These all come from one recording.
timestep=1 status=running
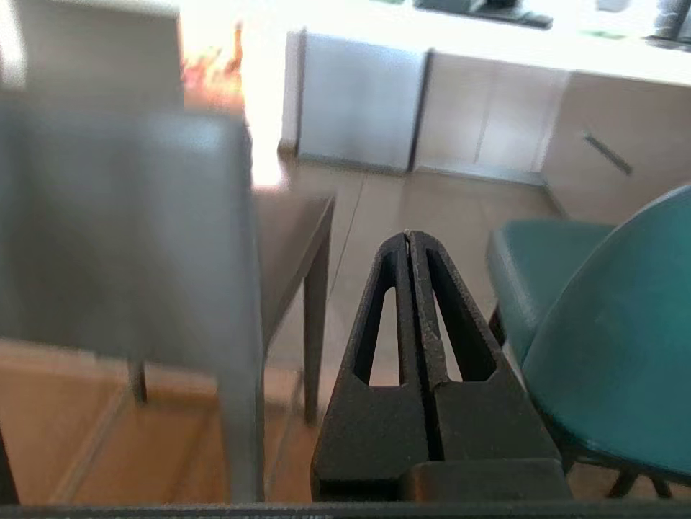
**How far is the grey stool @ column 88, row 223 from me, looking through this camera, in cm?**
36.5 centimeters

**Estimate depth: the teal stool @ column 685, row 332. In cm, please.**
30.6 centimeters

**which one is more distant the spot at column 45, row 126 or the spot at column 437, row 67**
The spot at column 437, row 67

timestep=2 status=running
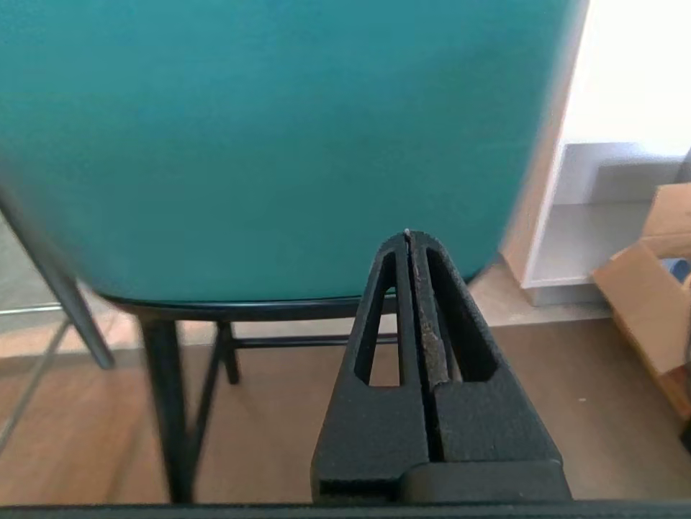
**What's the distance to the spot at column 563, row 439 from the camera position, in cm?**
80.8 centimeters

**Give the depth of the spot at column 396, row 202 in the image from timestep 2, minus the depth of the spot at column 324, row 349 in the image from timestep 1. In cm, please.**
-101.3 centimeters

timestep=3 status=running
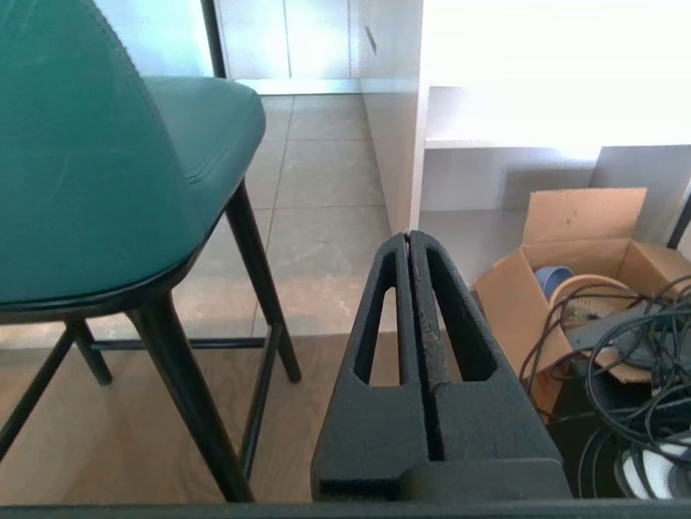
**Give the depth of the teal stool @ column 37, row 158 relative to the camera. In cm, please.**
27.1 centimeters

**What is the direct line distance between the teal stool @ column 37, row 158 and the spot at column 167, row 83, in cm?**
36.3 centimeters

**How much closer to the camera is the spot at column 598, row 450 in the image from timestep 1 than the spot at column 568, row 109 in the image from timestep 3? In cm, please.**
46.3 centimeters

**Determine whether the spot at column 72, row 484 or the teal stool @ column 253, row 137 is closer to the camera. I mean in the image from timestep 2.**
The teal stool @ column 253, row 137

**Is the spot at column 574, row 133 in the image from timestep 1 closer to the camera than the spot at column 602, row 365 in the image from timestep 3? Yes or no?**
No

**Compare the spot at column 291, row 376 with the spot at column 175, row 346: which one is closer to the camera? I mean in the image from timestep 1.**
The spot at column 175, row 346

